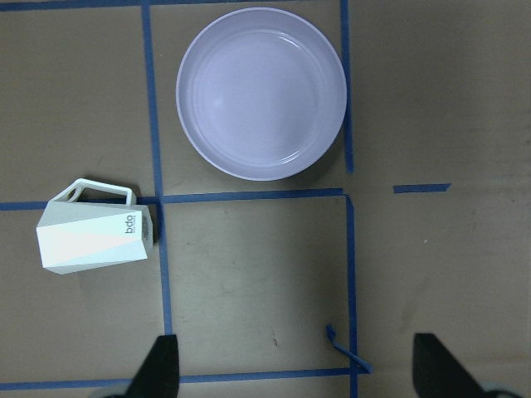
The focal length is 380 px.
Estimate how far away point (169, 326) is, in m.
0.499
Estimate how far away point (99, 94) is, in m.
0.469
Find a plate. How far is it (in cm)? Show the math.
Location: (260, 90)
Endpoints: (176, 94), (346, 94)
Span in the image = 346 - 176 = 170 px
Physical span ≈ 20.1 cm
Distance = focal length · physical span / span in the image = 380 · 20.1 / 170 = 44.9 cm
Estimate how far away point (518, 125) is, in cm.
48.7
